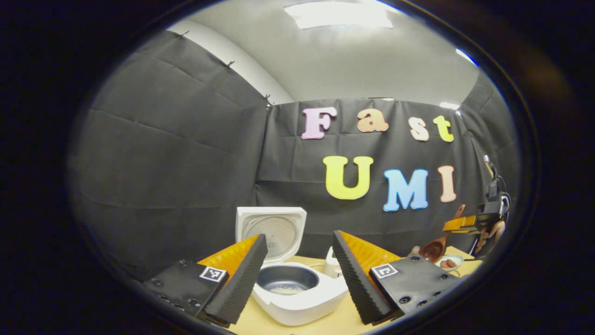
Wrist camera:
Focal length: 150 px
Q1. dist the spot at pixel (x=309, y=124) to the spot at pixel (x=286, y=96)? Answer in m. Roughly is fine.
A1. 2.25 meters

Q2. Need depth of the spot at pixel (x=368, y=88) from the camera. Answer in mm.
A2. 2277 millimeters

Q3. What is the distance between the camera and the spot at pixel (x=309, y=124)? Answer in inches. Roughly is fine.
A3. 48 inches

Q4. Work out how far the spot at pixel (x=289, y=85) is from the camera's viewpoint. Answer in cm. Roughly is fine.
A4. 268 centimeters

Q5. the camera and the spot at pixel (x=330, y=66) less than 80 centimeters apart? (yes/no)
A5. no

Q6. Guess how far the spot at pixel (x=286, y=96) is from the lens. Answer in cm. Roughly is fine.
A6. 293 centimeters

